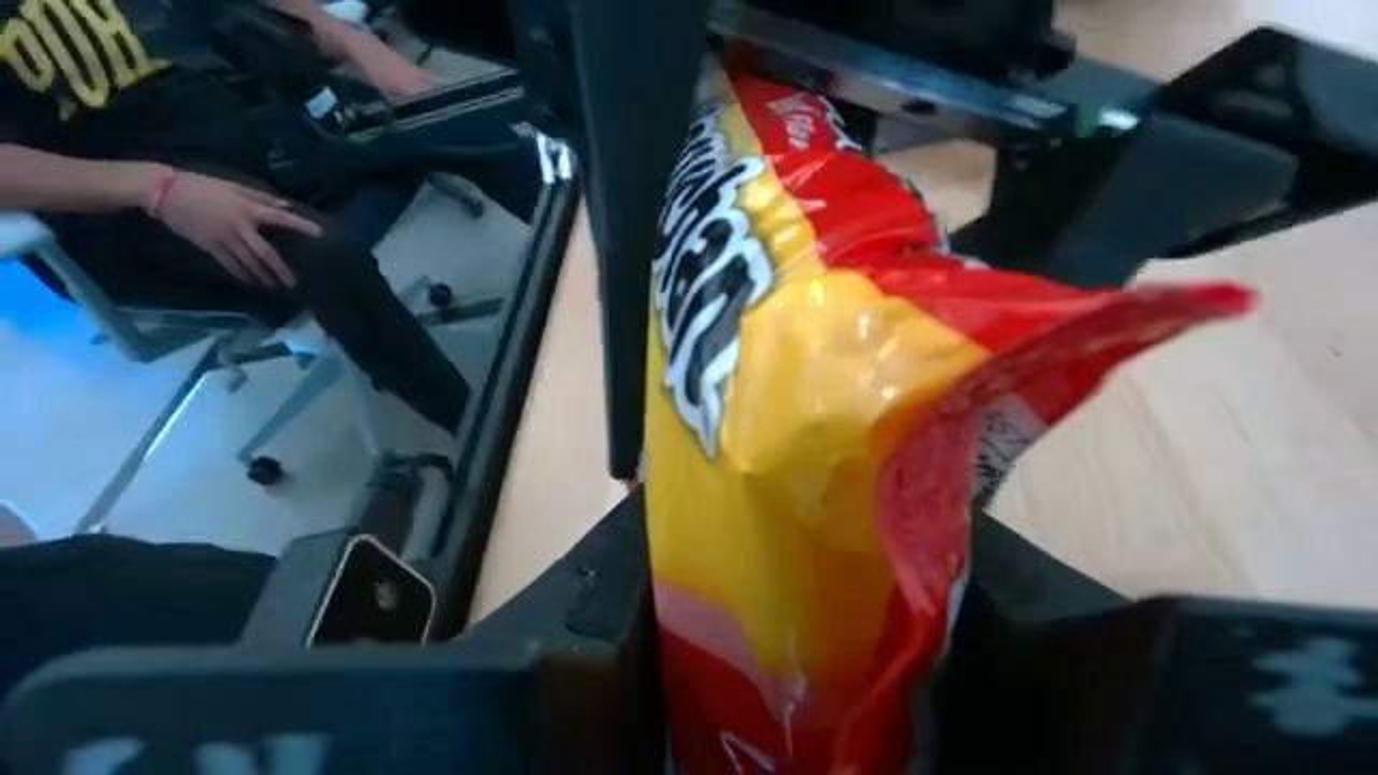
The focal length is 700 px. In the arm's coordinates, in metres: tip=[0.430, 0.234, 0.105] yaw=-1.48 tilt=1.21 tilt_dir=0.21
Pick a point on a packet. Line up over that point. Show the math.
Packet: at (819, 474)
Where the gripper would land: (753, 506)
Gap right in the image ≈ 0.013 m
Gap up in the image ≈ -0.032 m, ignoring height (the point only appears above the landing spot because of the viewpoint)
Image right, in the arm's axes = (cos(yaw), sin(yaw)) = (cos(-1.48), sin(-1.48)) = (0.091, -0.996)
Image up, in the arm's axes = (-sin(yaw), cos(yaw)) = (0.996, 0.091)
Move = gap right · image right + gap up · image up = 0.013 · (0.091, -0.996) + (-0.032) · (0.996, 0.091) = (-0.031, -0.016) m
Goal = tip + move = (0.430, 0.234) + (-0.031, -0.016) = (0.399, 0.218) m
Distance to move = √((-0.031)² + (-0.016)²) = 0.035 m
Lined up before the move (within 0.02 m)? 0.035 ≥ 0.02, so no
